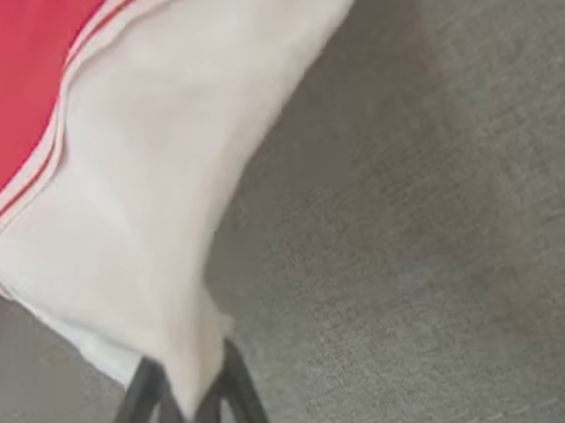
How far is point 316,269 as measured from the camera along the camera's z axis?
18.3 centimetres

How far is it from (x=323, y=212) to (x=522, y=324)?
56mm

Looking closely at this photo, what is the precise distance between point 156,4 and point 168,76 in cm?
1.7

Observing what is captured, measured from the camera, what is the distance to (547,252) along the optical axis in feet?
0.490

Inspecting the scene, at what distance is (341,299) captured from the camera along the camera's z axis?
0.179 m

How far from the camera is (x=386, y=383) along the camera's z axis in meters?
0.171

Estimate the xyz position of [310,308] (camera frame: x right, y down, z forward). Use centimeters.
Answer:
(0.7, 2.6, 18.4)

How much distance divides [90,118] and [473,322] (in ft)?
0.323

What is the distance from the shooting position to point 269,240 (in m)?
0.191

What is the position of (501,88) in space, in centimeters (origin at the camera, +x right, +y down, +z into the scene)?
(4.5, -2.5, 15.6)

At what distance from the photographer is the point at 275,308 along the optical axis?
19.0 centimetres

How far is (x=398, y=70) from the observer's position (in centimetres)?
17.3

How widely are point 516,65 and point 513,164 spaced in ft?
0.066

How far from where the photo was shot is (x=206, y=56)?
6.05 inches

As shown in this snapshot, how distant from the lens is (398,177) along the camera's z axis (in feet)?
0.555

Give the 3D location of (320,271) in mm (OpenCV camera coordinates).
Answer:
(10, 15, 182)
